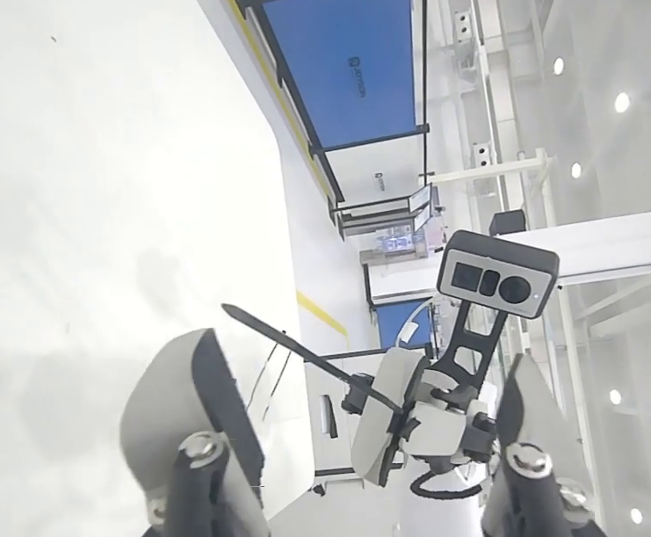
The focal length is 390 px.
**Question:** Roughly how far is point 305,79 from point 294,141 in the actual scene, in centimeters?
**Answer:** Straight line: 42 centimeters.

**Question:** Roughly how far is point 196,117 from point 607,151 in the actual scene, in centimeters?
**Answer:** Straight line: 408 centimeters.

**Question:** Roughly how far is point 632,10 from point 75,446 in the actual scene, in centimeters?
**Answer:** Straight line: 447 centimeters.

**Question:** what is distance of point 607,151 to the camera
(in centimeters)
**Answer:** Estimated at 343 centimeters.

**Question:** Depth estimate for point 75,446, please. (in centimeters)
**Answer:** Estimated at 22 centimeters.

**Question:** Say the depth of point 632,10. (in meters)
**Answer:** Estimated at 3.22 meters.

